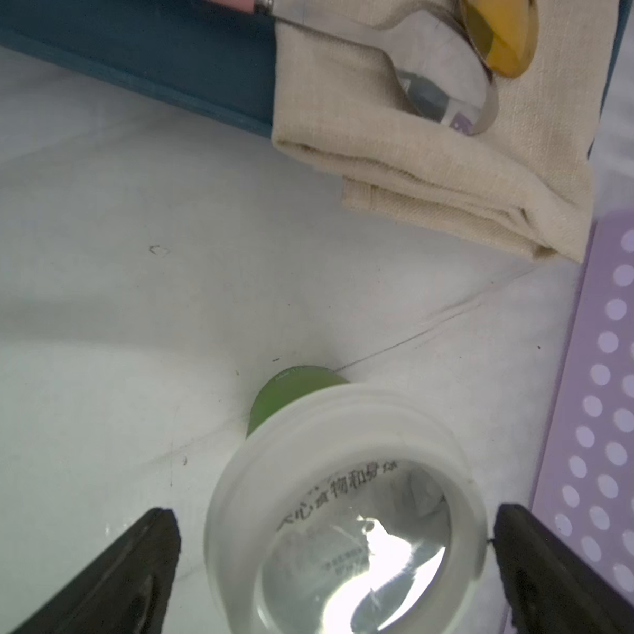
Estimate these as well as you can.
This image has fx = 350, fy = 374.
The approach-axis offset between the TCP and the dark blue tray at x=158, y=59 is seven centimetres.
Pointing the TCP at the dark blue tray at x=158, y=59 means moving it in the image up.
The side of the gripper that the dark blue tray at x=158, y=59 is on is the left.
